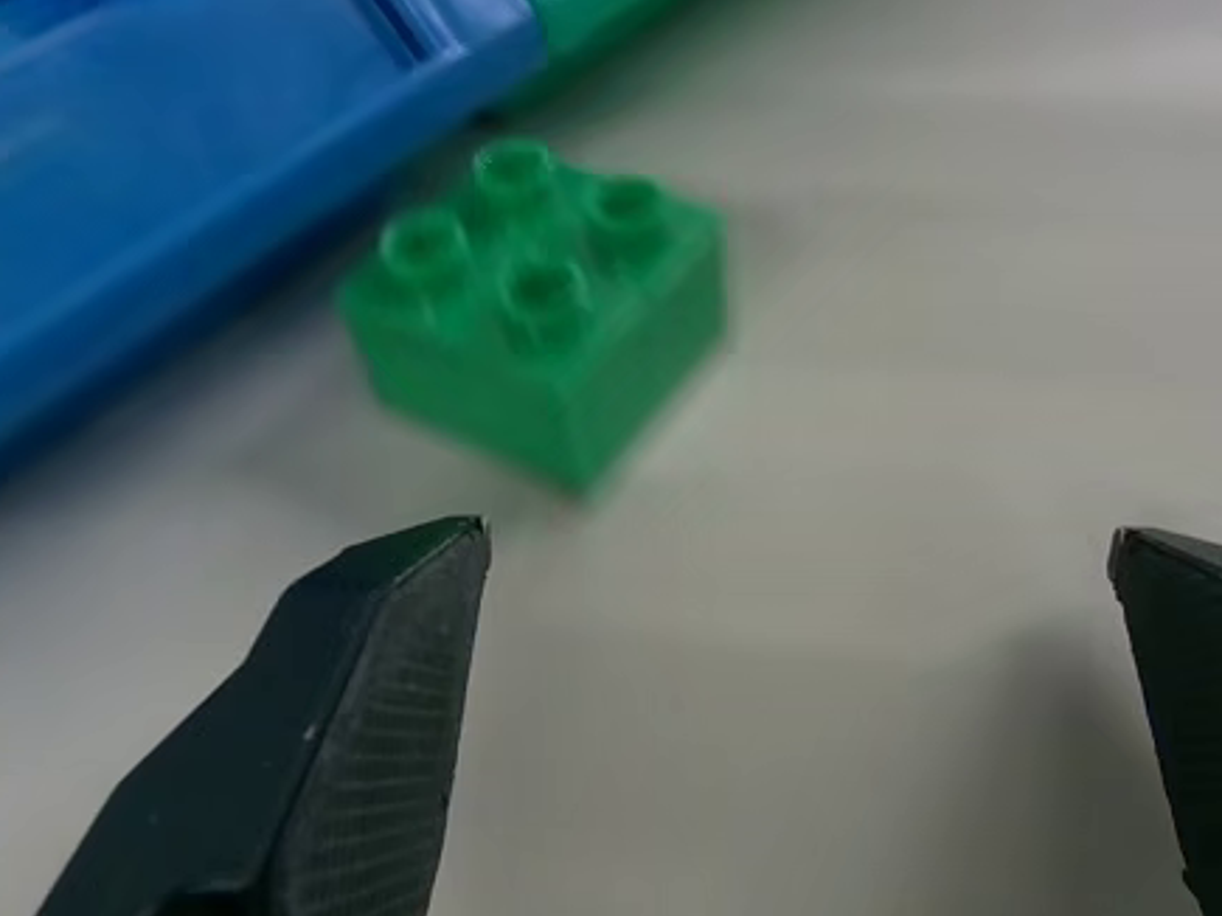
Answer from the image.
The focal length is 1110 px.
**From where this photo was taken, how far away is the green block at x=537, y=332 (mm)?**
About 120 mm.

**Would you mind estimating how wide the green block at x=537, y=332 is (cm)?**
Approximately 4.0 cm.

